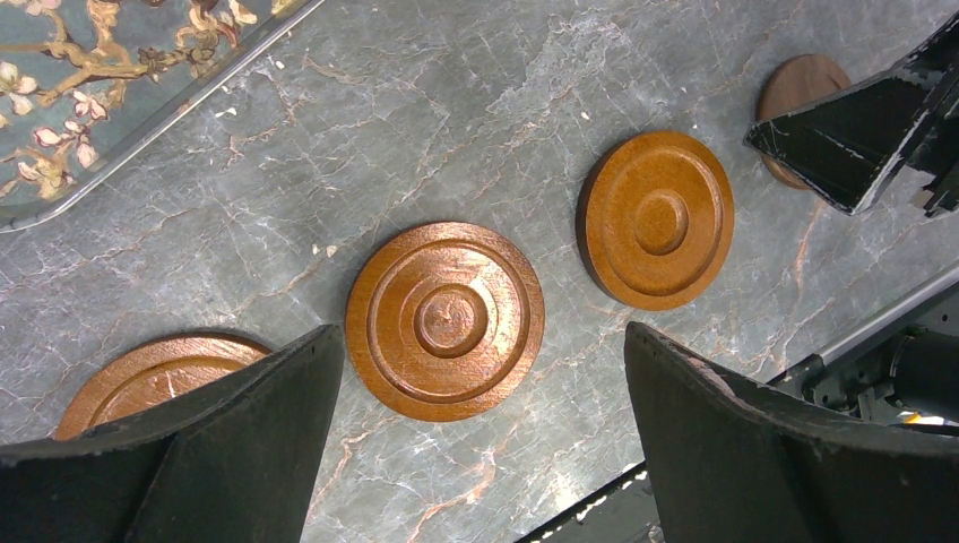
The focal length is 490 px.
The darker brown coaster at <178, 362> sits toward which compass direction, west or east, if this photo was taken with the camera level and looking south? east
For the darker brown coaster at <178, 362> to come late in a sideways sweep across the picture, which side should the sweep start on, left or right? right
